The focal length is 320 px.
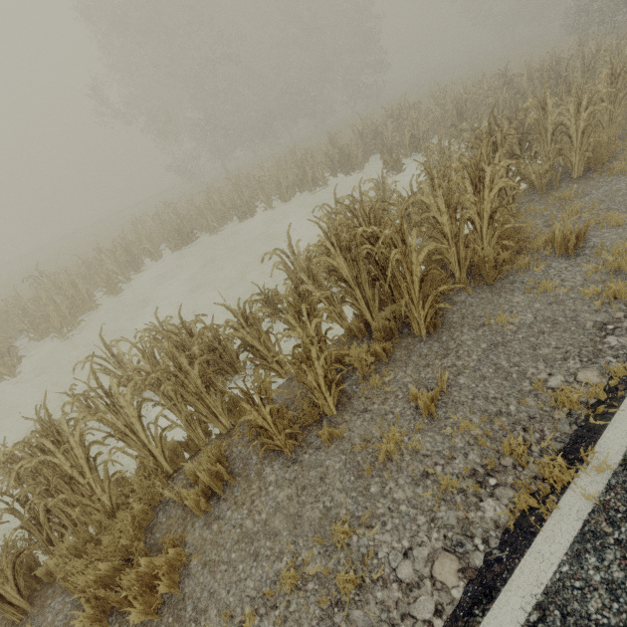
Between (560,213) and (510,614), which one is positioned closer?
(510,614)

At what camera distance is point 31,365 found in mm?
10691

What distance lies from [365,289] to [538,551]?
3.30 meters

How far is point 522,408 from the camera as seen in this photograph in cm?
322

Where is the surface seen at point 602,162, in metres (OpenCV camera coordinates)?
(6.03, -3.14, 6.69)

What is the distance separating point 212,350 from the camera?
5686 mm

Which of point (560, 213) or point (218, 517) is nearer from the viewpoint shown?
point (218, 517)

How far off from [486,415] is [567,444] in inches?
26.5

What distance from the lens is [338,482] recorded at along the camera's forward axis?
3.26 m

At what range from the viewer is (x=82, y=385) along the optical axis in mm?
8757

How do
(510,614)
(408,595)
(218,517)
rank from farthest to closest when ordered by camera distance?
(218,517) > (408,595) > (510,614)

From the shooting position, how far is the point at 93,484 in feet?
12.9

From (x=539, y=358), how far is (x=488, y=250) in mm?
1739

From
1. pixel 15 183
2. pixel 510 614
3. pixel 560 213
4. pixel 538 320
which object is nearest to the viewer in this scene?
pixel 510 614

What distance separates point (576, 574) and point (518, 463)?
0.85 meters

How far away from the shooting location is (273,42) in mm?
29562

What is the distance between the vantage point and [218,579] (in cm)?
292

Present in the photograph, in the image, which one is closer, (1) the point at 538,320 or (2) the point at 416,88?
(1) the point at 538,320

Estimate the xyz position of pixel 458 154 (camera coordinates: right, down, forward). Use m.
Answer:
(4.08, -4.48, 9.03)

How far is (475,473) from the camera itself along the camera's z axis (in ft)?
9.48
